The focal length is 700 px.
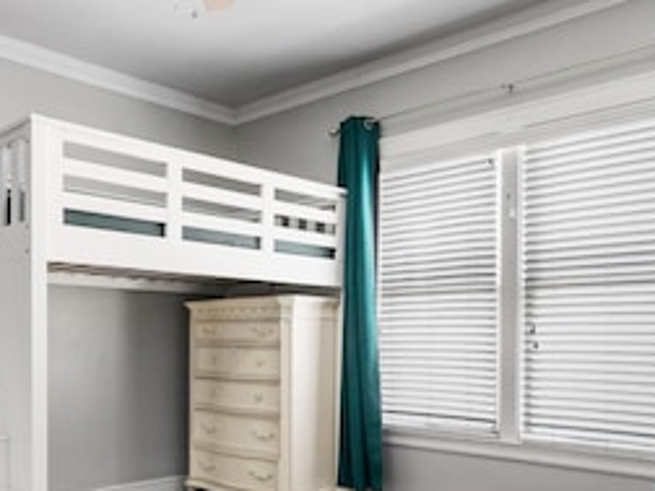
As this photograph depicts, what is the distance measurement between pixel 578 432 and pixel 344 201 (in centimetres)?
171

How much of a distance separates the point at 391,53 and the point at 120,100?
1611 millimetres

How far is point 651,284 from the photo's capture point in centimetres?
323

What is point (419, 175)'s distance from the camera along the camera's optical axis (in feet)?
13.1

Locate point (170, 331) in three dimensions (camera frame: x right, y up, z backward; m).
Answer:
(-1.03, -0.56, -4.39)

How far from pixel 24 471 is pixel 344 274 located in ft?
6.87

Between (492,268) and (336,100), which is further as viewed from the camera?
(336,100)

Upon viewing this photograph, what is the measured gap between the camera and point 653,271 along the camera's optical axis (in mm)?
3229

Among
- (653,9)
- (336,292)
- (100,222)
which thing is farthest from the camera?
(336,292)

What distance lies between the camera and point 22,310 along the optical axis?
100.0 inches

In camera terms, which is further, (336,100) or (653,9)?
(336,100)

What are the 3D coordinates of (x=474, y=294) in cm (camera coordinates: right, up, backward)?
(72, -27, -372)

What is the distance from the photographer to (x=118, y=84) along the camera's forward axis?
4.27 m

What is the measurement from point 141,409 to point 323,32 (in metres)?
2.38

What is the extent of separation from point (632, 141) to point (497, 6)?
90 centimetres

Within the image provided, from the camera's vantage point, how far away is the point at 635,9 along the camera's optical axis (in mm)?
3418

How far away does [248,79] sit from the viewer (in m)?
4.44

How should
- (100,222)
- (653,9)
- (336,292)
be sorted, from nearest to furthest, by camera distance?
(100,222) → (653,9) → (336,292)

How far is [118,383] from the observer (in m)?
4.04

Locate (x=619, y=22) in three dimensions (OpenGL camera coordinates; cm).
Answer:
(124, 94, -345)

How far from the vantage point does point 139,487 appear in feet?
13.2

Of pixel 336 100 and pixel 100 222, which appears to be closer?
pixel 100 222

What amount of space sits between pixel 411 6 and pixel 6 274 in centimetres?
226
